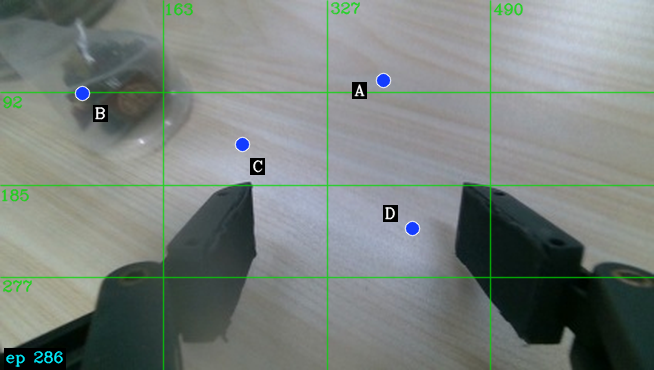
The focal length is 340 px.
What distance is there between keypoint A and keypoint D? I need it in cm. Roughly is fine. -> 7 centimeters.
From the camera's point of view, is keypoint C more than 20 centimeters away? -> Nope.
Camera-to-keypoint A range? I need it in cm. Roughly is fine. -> 15 centimeters.
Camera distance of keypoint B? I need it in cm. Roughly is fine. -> 13 centimeters.
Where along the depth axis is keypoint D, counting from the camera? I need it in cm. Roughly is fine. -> 12 centimeters.
